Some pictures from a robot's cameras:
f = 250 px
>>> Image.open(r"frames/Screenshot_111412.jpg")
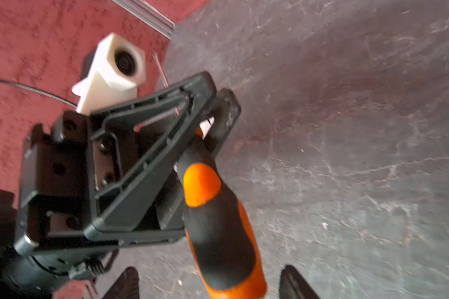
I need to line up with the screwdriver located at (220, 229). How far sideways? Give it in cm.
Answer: 0.7 centimeters right
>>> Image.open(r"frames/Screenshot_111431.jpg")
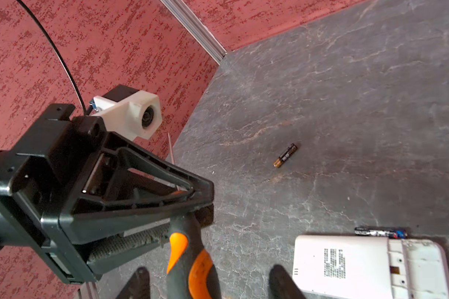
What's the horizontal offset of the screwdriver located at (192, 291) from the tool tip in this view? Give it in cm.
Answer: 0.5 centimeters left
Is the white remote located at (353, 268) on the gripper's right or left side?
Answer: Right
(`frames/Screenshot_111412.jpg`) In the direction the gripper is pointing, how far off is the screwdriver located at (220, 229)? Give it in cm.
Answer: 0.6 centimeters
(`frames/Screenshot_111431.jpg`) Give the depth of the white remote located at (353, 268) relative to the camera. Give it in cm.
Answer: 23.4 centimeters
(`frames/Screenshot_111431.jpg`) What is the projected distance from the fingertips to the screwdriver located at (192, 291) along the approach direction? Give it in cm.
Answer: 0.8 centimeters
